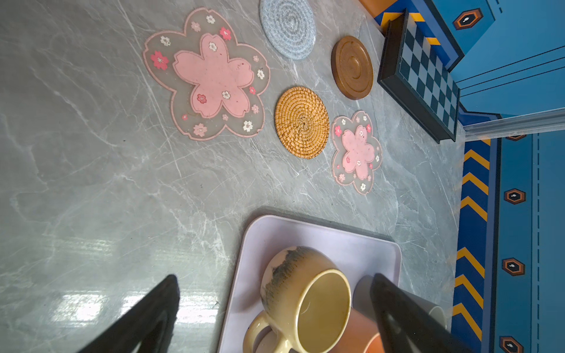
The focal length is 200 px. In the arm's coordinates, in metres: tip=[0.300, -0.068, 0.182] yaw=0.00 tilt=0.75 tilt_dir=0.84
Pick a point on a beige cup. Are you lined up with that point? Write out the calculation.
Beige cup: pixel (305, 288)
Spot straight below the gripper: (202, 226)
Error right in the picture ~ 0.081 m
Error up in the picture ~ -0.052 m
Picture right, in the arm's axes = (cos(yaw), sin(yaw)) = (cos(0.00), sin(0.00)) = (1.000, 0.000)
Picture up, in the arm's axes = (-sin(yaw), cos(yaw)) = (0.000, 1.000)
Move = error right * picture right + error up * picture up = 0.081 * (1.000, 0.000) + (-0.052) * (0.000, 1.000) = (0.081, -0.052) m
New position = tip + move = (0.300, -0.068) + (0.081, -0.052) = (0.381, -0.120) m
Length of the move = sqrt(0.081**2 + (-0.052)**2) = 0.096 m
Lined up (within 0.02 m)? 0.096 >= 0.02, so no
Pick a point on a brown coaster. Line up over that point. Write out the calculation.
Brown coaster: pixel (352, 66)
Spot straight below the gripper: (202, 226)
Error right in the picture ~ 0.263 m
Error up in the picture ~ 0.258 m
Picture right, in the arm's axes = (cos(yaw), sin(yaw)) = (cos(0.00), sin(0.00)) = (1.000, 0.000)
Picture up, in the arm's axes = (-sin(yaw), cos(yaw)) = (0.000, 1.000)
Move = error right * picture right + error up * picture up = 0.263 * (1.000, 0.000) + 0.258 * (0.000, 1.000) = (0.263, 0.258) m
New position = tip + move = (0.300, -0.068) + (0.263, 0.258) = (0.563, 0.190) m
Length of the move = sqrt(0.263**2 + 0.258**2) = 0.368 m
Lined up to begin with (within 0.02 m)? 0.368 >= 0.02, so no
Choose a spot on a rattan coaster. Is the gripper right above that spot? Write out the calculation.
Rattan coaster: pixel (301, 113)
Spot straight below the gripper: (202, 226)
Error right in the picture ~ 0.144 m
Error up in the picture ~ 0.153 m
Picture right, in the arm's axes = (cos(yaw), sin(yaw)) = (cos(0.00), sin(0.00)) = (1.000, 0.000)
Picture up, in the arm's axes = (-sin(yaw), cos(yaw)) = (0.000, 1.000)
Move = error right * picture right + error up * picture up = 0.144 * (1.000, 0.000) + 0.153 * (0.000, 1.000) = (0.144, 0.153) m
New position = tip + move = (0.300, -0.068) + (0.144, 0.153) = (0.444, 0.085) m
Length of the move = sqrt(0.144**2 + 0.153**2) = 0.210 m
Lined up (within 0.02 m)? 0.210 >= 0.02, so no
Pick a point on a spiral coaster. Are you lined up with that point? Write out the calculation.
Spiral coaster: pixel (287, 16)
Spot straight below the gripper: (202, 226)
Error right in the picture ~ 0.115 m
Error up in the picture ~ 0.288 m
Picture right, in the arm's axes = (cos(yaw), sin(yaw)) = (cos(0.00), sin(0.00)) = (1.000, 0.000)
Picture up, in the arm's axes = (-sin(yaw), cos(yaw)) = (0.000, 1.000)
Move = error right * picture right + error up * picture up = 0.115 * (1.000, 0.000) + 0.288 * (0.000, 1.000) = (0.115, 0.288) m
New position = tip + move = (0.300, -0.068) + (0.115, 0.288) = (0.415, 0.220) m
Length of the move = sqrt(0.115**2 + 0.288**2) = 0.310 m
Lined up (within 0.02 m)? 0.310 >= 0.02, so no
